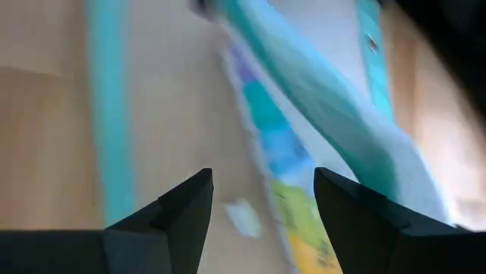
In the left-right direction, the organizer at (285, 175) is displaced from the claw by 19 mm right.
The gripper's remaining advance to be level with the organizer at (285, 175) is 59 mm.
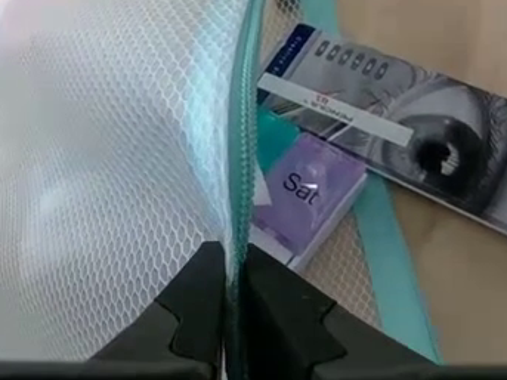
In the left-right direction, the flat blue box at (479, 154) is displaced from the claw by 115 mm right.
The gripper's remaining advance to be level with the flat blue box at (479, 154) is 100 mm.
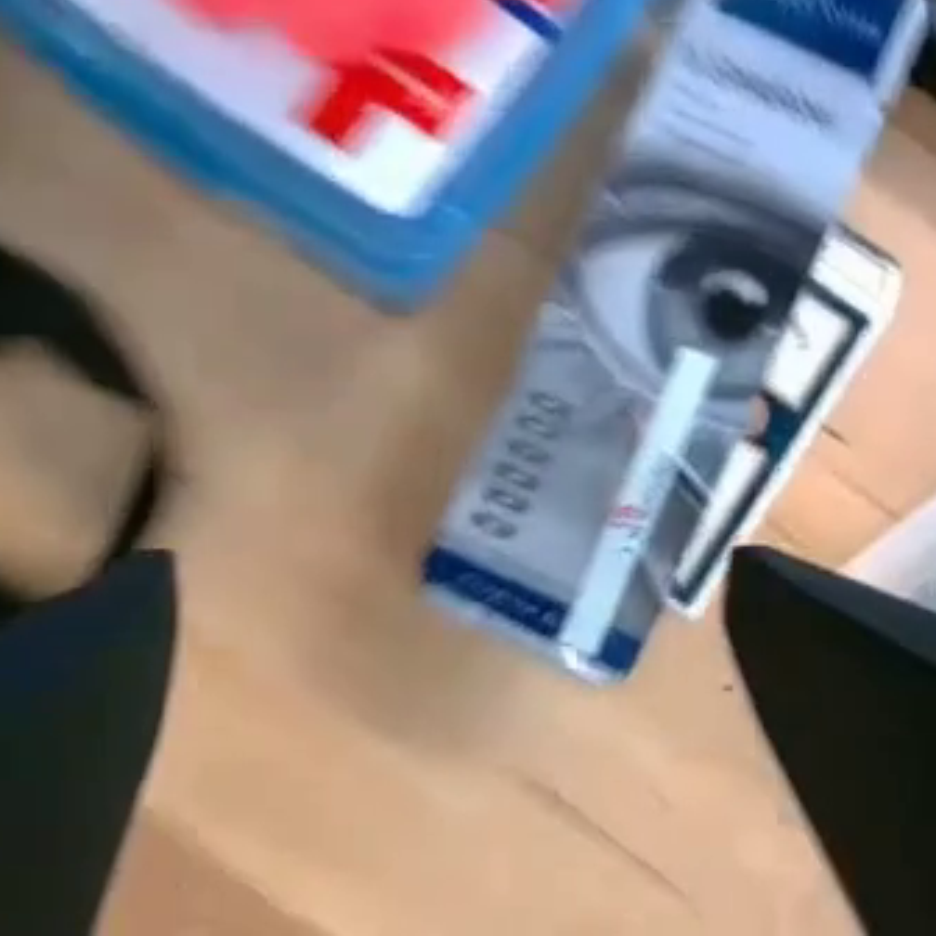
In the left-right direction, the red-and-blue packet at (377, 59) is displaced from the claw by 11 mm left.
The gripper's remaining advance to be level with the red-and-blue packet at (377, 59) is 98 mm.
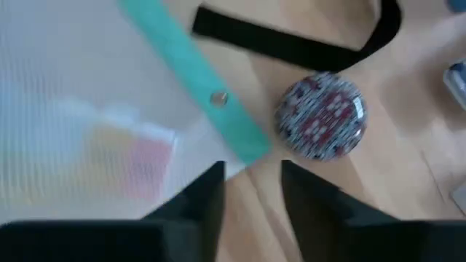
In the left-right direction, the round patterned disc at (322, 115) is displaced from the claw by 53 mm right.
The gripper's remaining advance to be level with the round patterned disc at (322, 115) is 64 mm.
